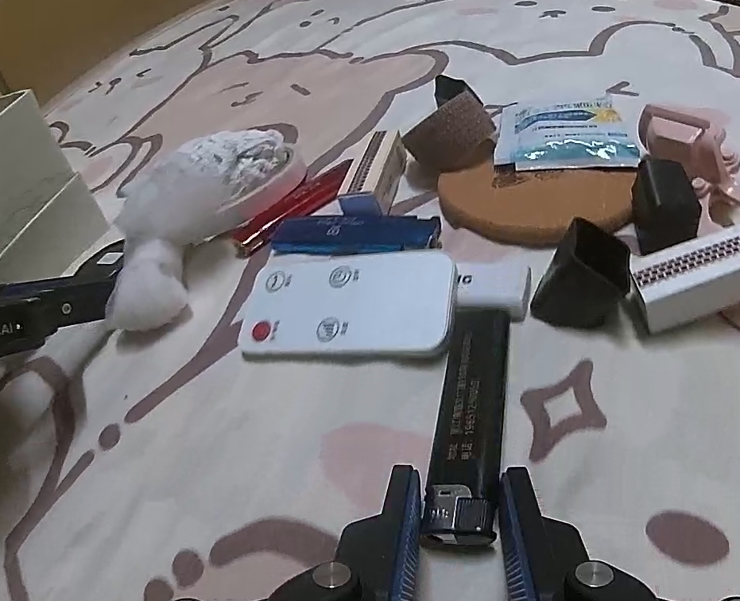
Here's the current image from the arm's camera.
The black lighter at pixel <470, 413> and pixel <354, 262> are 0.079 metres apart.
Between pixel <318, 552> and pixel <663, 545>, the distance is 0.093 metres.
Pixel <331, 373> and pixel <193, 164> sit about 0.160 metres from each other.
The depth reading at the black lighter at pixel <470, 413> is 0.132 metres.
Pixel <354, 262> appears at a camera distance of 0.187 metres.
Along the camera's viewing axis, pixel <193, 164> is 0.256 metres out.
